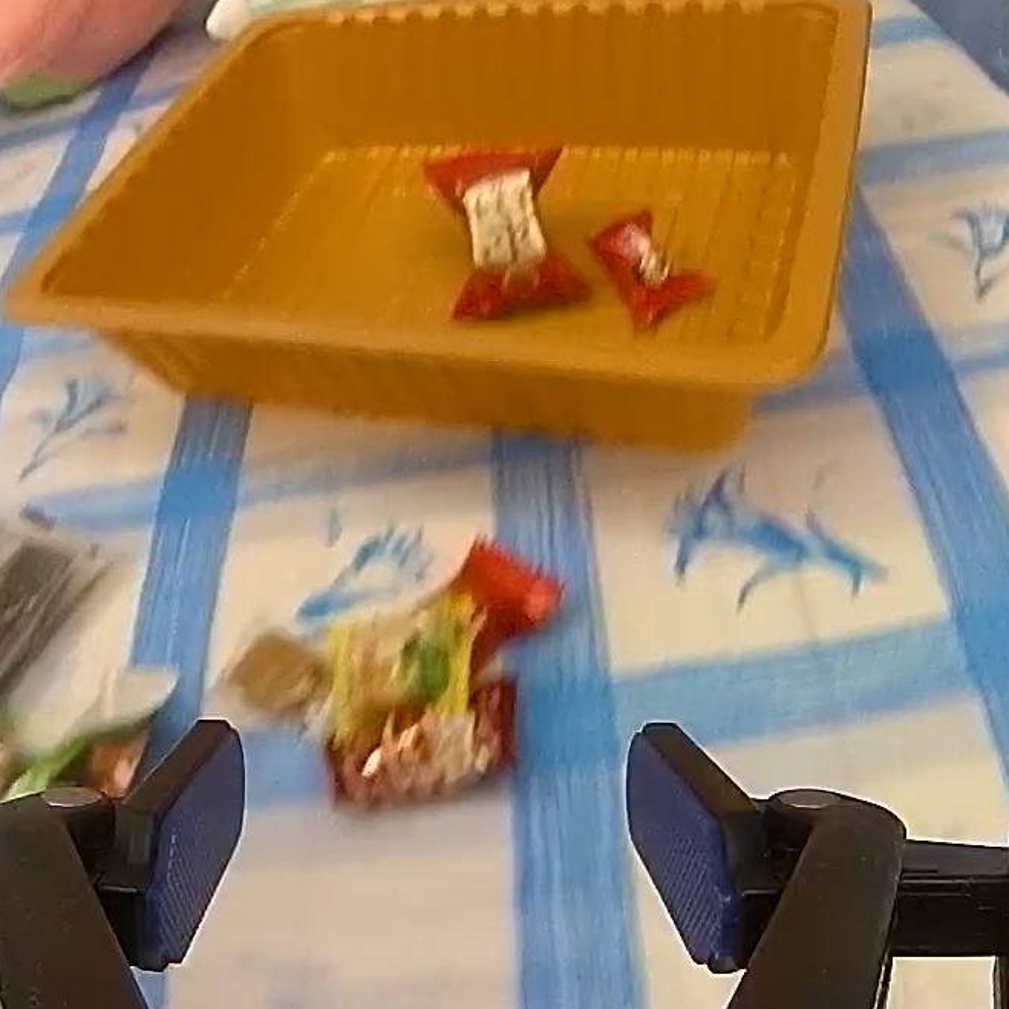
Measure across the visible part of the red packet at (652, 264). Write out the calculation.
Real size ≈ 3.7 cm
Opposite edges: (623, 217), (678, 307)
Size in the image = √((678 - 623)² + (307 - 217)²) = 105 px
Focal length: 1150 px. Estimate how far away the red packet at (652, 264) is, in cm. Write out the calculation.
Depth = focal length × real size / size in the image = 1150 × 3.7 / 105 = 40.5 cm
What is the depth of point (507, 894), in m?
0.26
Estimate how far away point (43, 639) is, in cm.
35.8
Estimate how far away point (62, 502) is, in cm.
40.3
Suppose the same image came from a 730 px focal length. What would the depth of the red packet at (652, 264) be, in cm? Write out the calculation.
Depth = focal length × real size / size in the image = 730 × 3.7 / 105 = 25.7 cm
